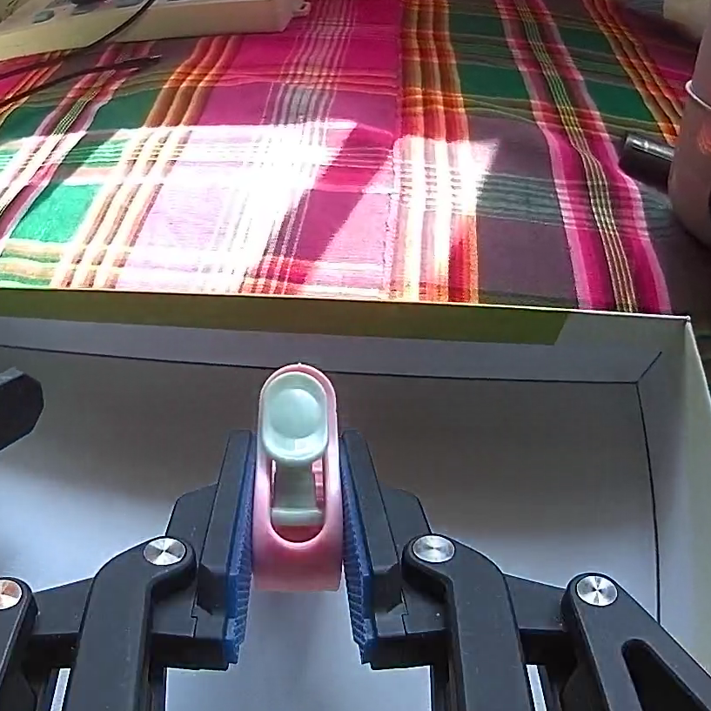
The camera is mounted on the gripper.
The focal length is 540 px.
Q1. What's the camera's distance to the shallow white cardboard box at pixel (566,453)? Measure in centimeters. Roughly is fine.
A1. 13cm

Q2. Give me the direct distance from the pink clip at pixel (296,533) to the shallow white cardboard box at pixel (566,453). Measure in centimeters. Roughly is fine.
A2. 8cm

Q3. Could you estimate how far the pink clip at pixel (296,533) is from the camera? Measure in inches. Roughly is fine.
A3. 4in

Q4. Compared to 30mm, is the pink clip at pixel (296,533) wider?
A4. nope

